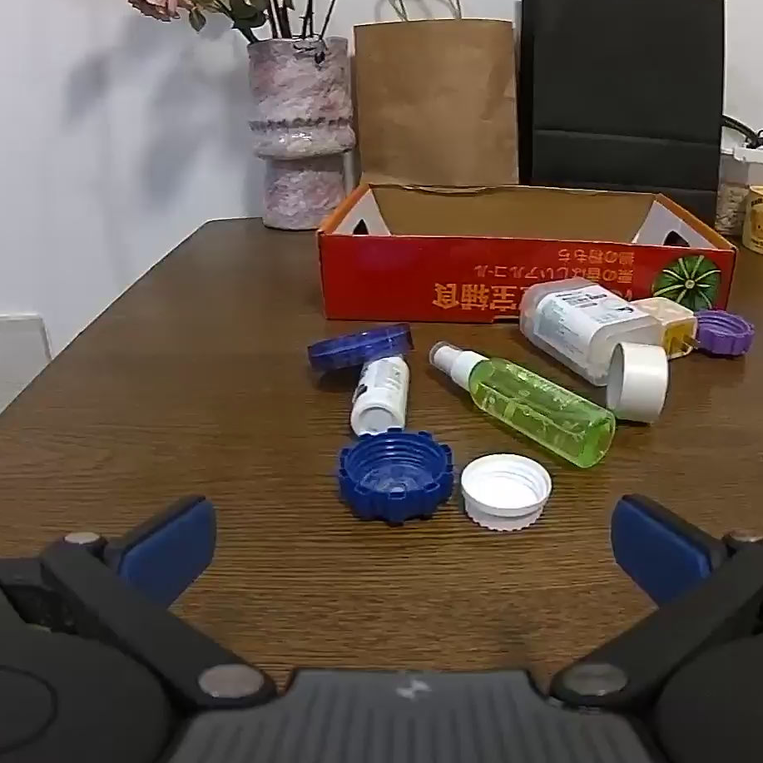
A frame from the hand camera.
- Would sliding the white bottle seen at (383, 393) leftward in the image start closing the horizontal gap to the purple cap seen at (720, 333)?
- No.
- If the photo were rotated 90 degrees clockwise, would the tape roll appear below or above the white bottle seen at (383, 393)?
- Below.
- From the camera's own point of view, is the red box seen at (522, 278) toward its left or right?
- Right.
- If the white cap seen at (507, 491) and the tape roll swapped places, on which side of the tape roll would the white cap seen at (507, 491) then be in the image, right or left?
- Right.
- Would nudging the camera rightward bring the white cap seen at (507, 491) closer to the middle of the view?
- Yes.
